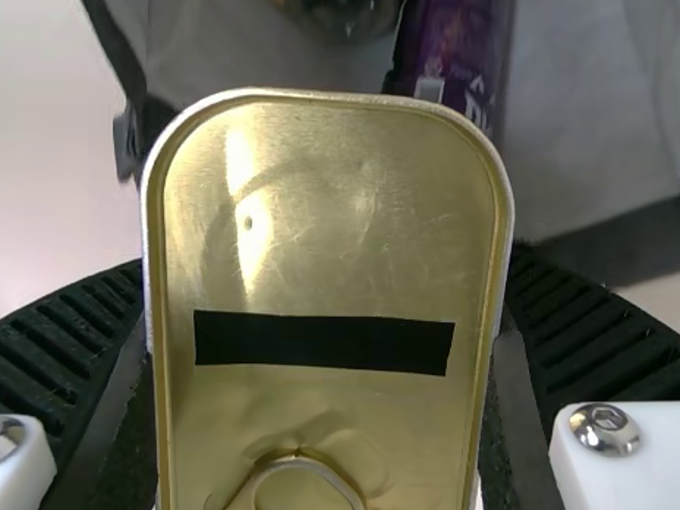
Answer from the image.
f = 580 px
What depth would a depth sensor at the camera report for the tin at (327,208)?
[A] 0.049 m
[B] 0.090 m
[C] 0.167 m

[B]

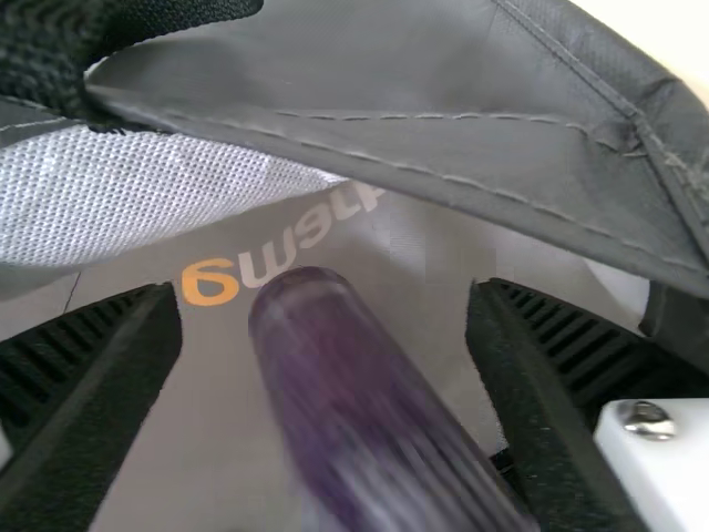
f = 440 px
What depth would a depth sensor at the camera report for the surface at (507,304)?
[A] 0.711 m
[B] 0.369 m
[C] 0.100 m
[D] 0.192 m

[C]

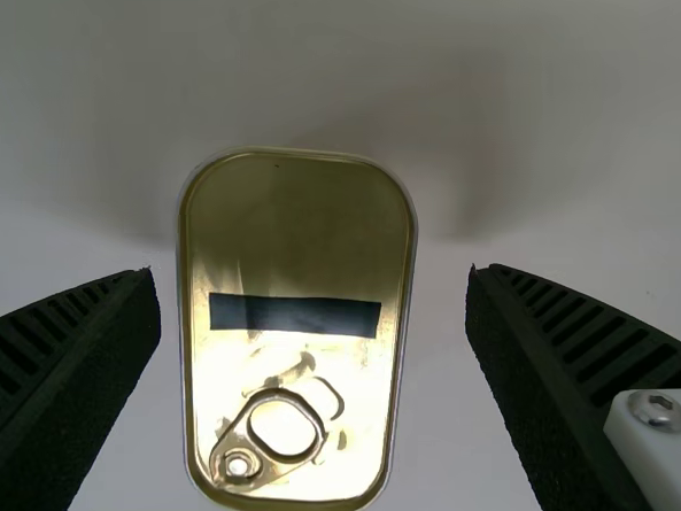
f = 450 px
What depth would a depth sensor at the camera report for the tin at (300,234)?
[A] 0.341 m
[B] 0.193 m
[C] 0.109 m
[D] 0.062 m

[C]

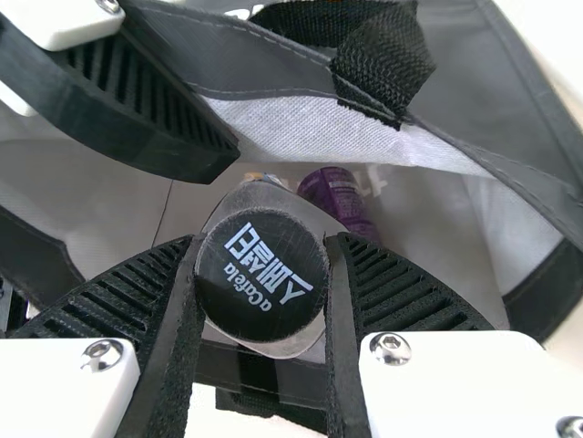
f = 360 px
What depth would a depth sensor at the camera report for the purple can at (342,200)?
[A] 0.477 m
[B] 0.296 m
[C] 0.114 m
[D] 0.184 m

[B]

